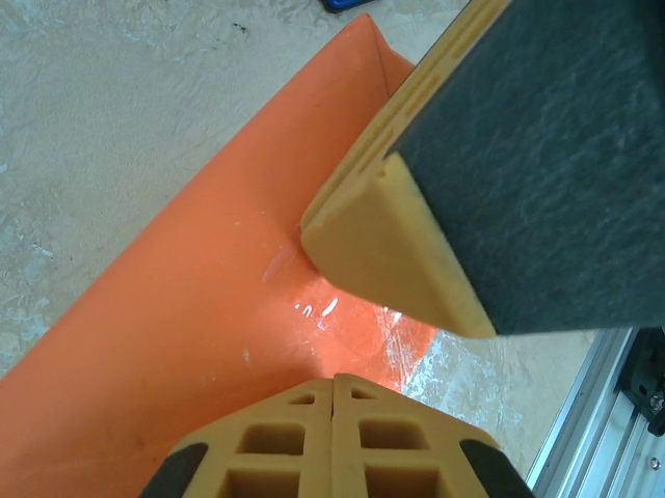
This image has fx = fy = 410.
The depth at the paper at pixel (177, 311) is 8.2 centimetres.
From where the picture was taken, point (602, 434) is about 33.6 centimetres away.
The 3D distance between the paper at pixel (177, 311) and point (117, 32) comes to 22.8 centimetres.
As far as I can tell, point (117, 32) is 23.6 centimetres from the camera.
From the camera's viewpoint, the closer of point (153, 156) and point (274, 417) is point (274, 417).
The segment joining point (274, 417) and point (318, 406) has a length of 0.9 centimetres.
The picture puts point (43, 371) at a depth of 7.2 centimetres.
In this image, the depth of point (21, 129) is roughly 21.0 centimetres.
